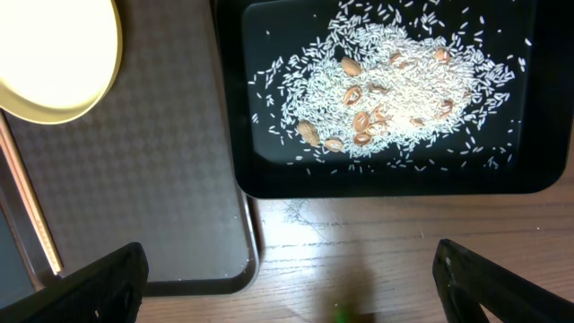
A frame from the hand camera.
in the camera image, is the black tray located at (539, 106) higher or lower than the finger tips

Higher.

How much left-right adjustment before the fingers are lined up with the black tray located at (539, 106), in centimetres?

21.6 cm to the right.

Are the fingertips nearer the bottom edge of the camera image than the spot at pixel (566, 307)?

No.

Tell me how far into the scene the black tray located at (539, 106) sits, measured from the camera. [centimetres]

24.5 cm.

